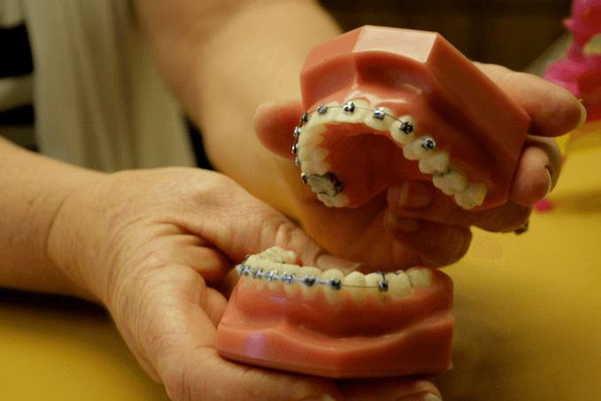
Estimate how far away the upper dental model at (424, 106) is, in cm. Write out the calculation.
Endpoints: (294, 128), (528, 128)
Physical span ~ 6.2 cm
Apparent span = 528 - 294 = 234 px
Focal length ~ 1670 px
Distance from the camera = focal length * physical span / apparent span = 1670 * 6.2 / 234 = 44.2 cm
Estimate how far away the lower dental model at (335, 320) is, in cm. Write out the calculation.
Endpoints: (226, 306), (452, 337)
Physical span ~ 6.0 cm
Apparent span = sqrt((452 - 226)**2 + (337 - 306)**2) = 228 px
Distance from the camera = focal length * physical span / apparent span = 1670 * 6.0 / 228 = 43.9 cm
